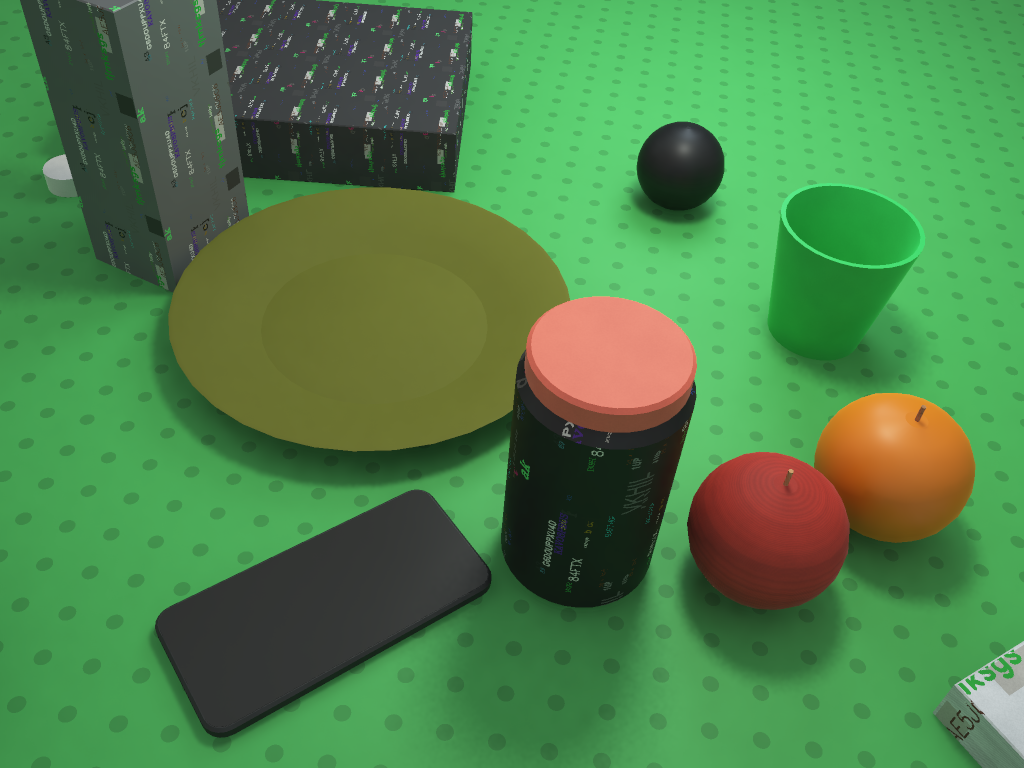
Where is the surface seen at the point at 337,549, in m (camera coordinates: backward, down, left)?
(-0.523, 0.087, 0.092)

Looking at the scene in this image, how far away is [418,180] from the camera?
76.6 cm

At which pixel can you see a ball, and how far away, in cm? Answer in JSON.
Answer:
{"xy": [680, 166], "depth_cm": 72.7}

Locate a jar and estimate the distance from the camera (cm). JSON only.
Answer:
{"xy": [594, 447], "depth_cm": 42.2}

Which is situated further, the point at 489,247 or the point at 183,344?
the point at 489,247

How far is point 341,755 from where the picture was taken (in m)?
0.453

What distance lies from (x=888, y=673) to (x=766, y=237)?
1.197 ft

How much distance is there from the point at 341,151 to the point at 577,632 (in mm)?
422

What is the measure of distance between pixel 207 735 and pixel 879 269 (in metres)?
0.449

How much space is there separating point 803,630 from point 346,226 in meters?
0.415

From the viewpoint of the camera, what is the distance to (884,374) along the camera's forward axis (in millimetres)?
658

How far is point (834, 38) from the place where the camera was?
100.7cm

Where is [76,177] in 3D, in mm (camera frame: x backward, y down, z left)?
(-639, -133, 281)

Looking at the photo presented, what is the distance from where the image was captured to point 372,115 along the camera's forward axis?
29.39 inches

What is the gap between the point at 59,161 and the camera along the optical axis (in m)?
0.742

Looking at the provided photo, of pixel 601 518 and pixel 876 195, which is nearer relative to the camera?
pixel 601 518

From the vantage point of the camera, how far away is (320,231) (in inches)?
27.88

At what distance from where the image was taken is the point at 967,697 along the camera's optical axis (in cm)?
46.2

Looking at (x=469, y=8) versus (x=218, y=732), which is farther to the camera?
(x=469, y=8)
